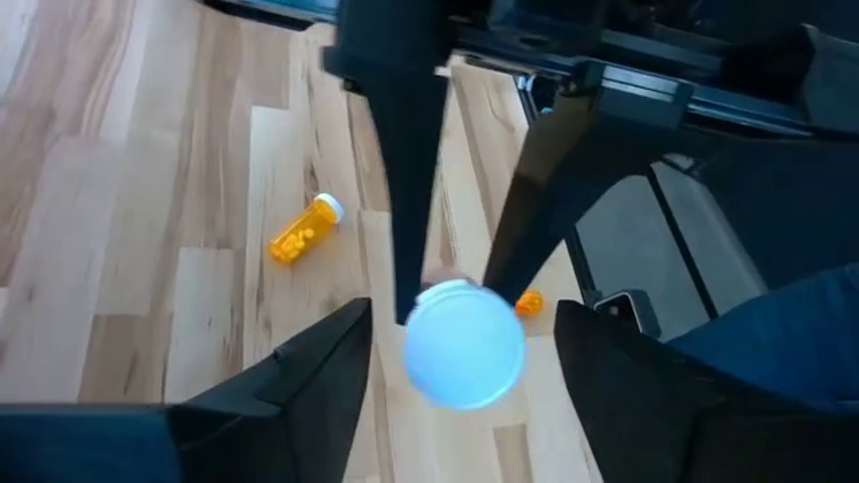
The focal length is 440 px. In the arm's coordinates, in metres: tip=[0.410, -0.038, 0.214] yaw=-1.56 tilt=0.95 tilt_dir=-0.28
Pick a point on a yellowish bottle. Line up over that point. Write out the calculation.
Yellowish bottle: pixel (312, 228)
Spot straight below the gripper: (322, 435)
Error right in the image ≈ -0.029 m
Error up in the image ≈ 0.148 m
Image right, in the arm's axes = (cos(yaw), sin(yaw)) = (cos(-1.56), sin(-1.56)) = (0.011, -1.000)
Image up, in the arm's axes = (-sin(yaw), cos(yaw)) = (1.000, 0.011)
Move = error right × image right + error up × image up = -0.029 × (0.011, -1.000) + 0.148 × (1.000, 0.011) = (0.148, 0.031) m
Target = tip + move = (0.410, -0.038) + (0.148, 0.031) = (0.558, -0.007) m
Distance to move = √(0.148² + 0.031²) = 0.151 m
Lined up already (within 0.02 m)? 0.151 ≥ 0.02, so no
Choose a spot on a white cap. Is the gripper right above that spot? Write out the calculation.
White cap: pixel (324, 196)
Spot straight below the gripper: (322, 435)
Error right in the image ≈ -0.025 m
Error up in the image ≈ 0.172 m
Image right, in the arm's axes = (cos(yaw), sin(yaw)) = (cos(-1.56), sin(-1.56)) = (0.011, -1.000)
Image up, in the arm's axes = (-sin(yaw), cos(yaw)) = (1.000, 0.011)
Move = error right × image right + error up × image up = -0.025 × (0.011, -1.000) + 0.172 × (1.000, 0.011) = (0.172, 0.027) m
Target = tip + move = (0.410, -0.038) + (0.172, 0.027) = (0.582, -0.011) m
Distance to move = √(0.172² + 0.027²) = 0.174 m
Lined up (within 0.02 m)? 0.174 ≥ 0.02, so no
